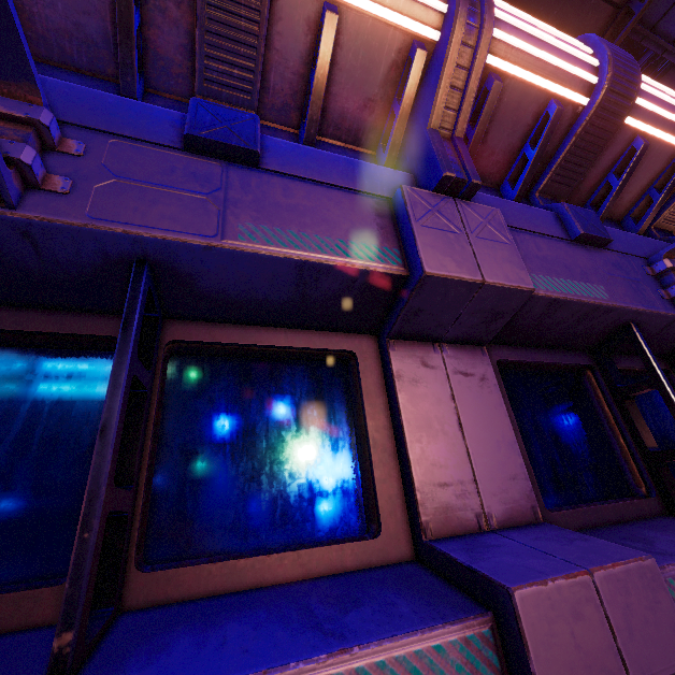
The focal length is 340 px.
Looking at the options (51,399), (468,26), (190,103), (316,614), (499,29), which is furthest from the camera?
(499,29)

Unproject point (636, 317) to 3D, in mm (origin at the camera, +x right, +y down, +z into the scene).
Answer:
(2610, -173, 3000)

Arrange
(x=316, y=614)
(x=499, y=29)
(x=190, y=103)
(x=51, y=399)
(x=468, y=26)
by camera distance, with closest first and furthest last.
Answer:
(x=316, y=614), (x=51, y=399), (x=190, y=103), (x=468, y=26), (x=499, y=29)

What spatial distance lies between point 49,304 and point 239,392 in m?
1.10

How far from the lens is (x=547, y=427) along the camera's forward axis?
2.90 m

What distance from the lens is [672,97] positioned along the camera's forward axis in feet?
11.0

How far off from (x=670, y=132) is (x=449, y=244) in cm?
314

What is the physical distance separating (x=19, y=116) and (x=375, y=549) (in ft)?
8.79

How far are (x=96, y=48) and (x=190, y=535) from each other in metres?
2.94

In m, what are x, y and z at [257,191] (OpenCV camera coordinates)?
(-0.47, -0.86, 2.02)

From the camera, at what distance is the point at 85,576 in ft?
3.71

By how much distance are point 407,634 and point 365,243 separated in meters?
1.88

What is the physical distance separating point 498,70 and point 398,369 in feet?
8.16

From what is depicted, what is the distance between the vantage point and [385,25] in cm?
236

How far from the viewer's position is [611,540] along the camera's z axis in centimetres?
214

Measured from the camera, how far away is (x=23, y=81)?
1.55m

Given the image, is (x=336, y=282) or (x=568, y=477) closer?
(x=336, y=282)

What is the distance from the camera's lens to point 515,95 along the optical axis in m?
2.83

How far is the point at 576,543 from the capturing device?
176 centimetres

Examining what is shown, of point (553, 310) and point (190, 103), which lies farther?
point (553, 310)

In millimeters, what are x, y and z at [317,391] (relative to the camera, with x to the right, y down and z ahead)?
(-136, 369, 2339)

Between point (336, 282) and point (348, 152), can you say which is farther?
point (348, 152)

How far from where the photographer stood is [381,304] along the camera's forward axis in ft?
7.50
